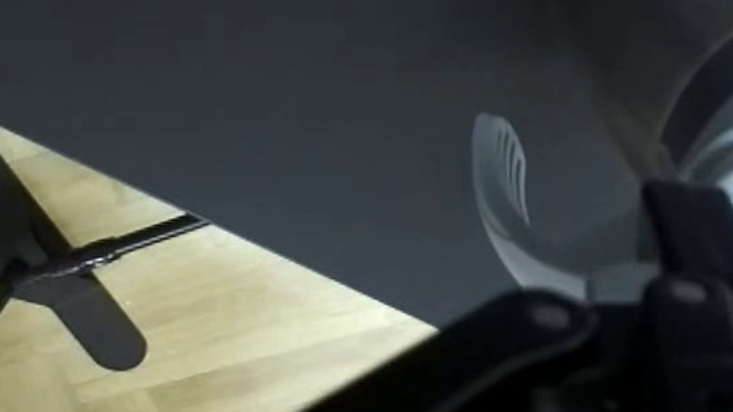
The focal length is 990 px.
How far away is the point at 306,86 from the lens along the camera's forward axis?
0.422 metres

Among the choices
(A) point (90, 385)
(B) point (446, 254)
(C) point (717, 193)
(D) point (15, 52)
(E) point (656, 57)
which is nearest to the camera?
(C) point (717, 193)

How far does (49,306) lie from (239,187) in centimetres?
98.7

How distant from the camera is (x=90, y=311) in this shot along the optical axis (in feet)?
4.530

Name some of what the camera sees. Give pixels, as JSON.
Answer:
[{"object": "curved handle", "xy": [507, 193]}]

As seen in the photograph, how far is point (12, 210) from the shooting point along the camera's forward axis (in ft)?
4.192

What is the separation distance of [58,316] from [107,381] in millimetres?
139

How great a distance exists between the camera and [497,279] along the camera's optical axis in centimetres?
46.5

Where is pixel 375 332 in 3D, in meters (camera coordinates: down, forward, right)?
(0.176, 1.412, 0.017)

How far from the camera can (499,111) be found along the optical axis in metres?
0.423

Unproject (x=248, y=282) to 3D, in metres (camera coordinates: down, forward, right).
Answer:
(0.101, 1.378, -0.153)

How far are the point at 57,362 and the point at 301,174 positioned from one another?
1.106 m

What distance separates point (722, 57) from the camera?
0.649 ft

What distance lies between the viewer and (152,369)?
145.4cm

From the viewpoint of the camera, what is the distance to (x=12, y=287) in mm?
1247

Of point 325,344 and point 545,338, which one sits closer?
point 545,338

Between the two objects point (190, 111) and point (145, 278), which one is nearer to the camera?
point (190, 111)

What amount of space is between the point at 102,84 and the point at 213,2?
0.060 meters
